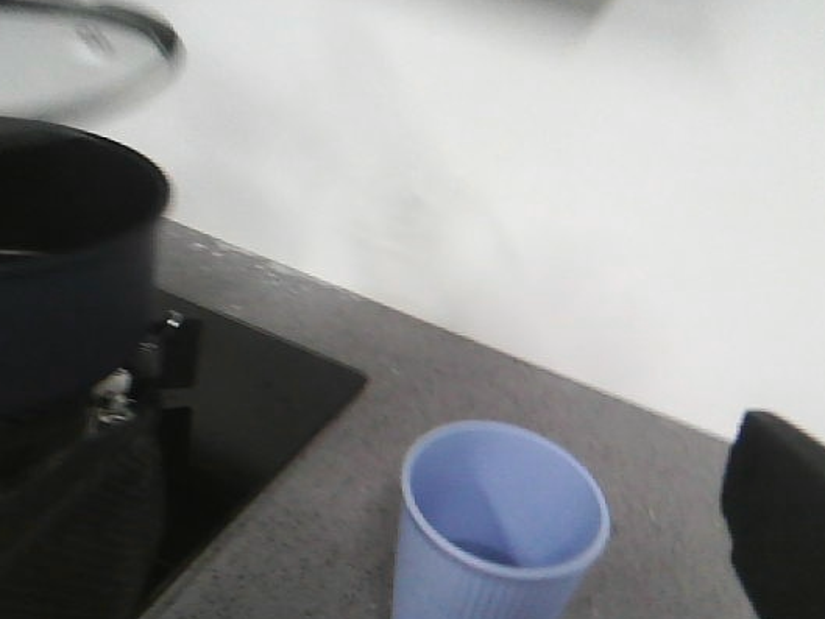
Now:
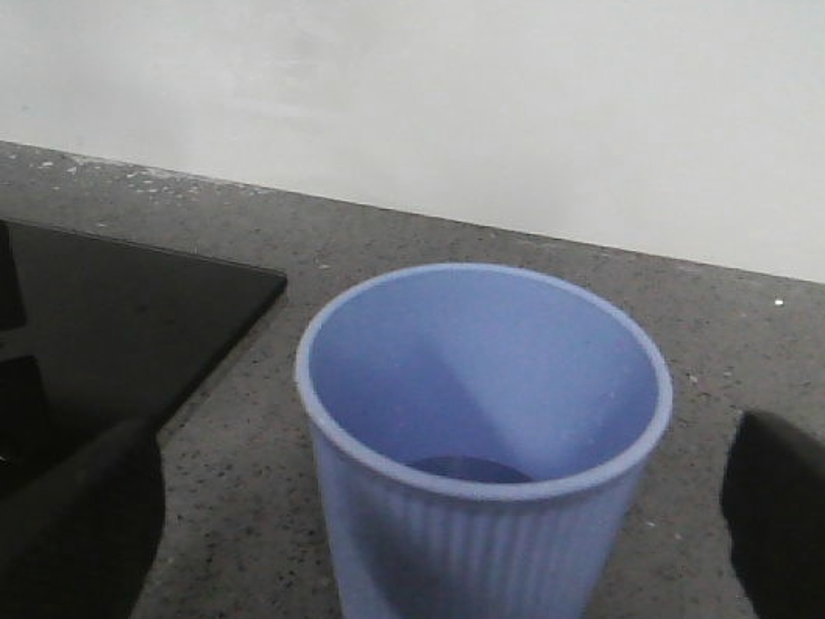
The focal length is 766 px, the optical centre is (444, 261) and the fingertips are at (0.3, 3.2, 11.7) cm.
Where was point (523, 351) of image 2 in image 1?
[529, 486]
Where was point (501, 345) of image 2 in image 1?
[517, 480]
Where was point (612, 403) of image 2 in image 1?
[575, 525]
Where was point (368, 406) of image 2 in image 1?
[430, 504]
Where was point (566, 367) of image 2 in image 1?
[553, 498]
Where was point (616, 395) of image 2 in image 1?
[578, 521]
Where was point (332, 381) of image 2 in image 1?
[421, 487]
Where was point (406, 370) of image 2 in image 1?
[459, 485]
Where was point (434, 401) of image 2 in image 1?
[471, 507]
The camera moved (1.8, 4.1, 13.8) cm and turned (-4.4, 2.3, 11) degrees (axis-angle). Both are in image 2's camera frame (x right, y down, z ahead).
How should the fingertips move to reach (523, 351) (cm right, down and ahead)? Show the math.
In image 1: (529, 486)
Lens distortion: small
With the camera's turn undone = (529, 486) rotated by (4.4, -2.3, -11) degrees = (532, 406)
Shift in y = 406 - 351 = 55 px
Pixels from centre = 406 - 261 = 145 px
Depth = (focal length * move down - pixels from centre * move ahead) / shift = (766 * 4.1 - 145 * 13.8) / 55 = (3140.6 - 2001) / 55 = 1139.6 / 55 = 20.7 cm
Right of the camera = (x - centre x) * depth / focal length = (523 - 444) * 20.7 / 766 = 2.1 cm
Down from the camera = (y - centre y) * depth / focal length = (351 - 261) * 20.7 / 766 = 2.4 cm
Offset = (right, down, depth) - fingertips = (2.1, 2.4, 20.7) - (0.3, 3.2, 11.7) = (1.8, -0.8, 9.0) cm
Between the fingers? no
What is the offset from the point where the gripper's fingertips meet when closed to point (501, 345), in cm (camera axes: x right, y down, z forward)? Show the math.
In image 1: (517, 480)
Lens distortion: small
With the camera's turn undone = (517, 480) rotated by (4.4, -2.3, -11) degrees = (519, 403)
Shift in y = 403 - 345 = 58 px
Pixels from centre = 403 - 261 = 142 px
Depth = (focal length * move down - pixels from centre * move ahead) / shift = (766 * 4.1 - 142 * 13.8) / 58 = (3140.6 - 1959.6) / 58 = 1181 / 58 = 20.4 cm
Right of the camera = (x - centre x) * depth / focal length = (501 - 444) * 20.4 / 766 = 1.5 cm
Down from the camera = (y - centre y) * depth / focal length = (345 - 261) * 20.4 / 766 = 2.2 cm
Offset = (right, down, depth) - fingertips = (1.5, 2.2, 20.4) - (0.3, 3.2, 11.7) = (1.2, -1.0, 8.7) cm
Between the fingers? no
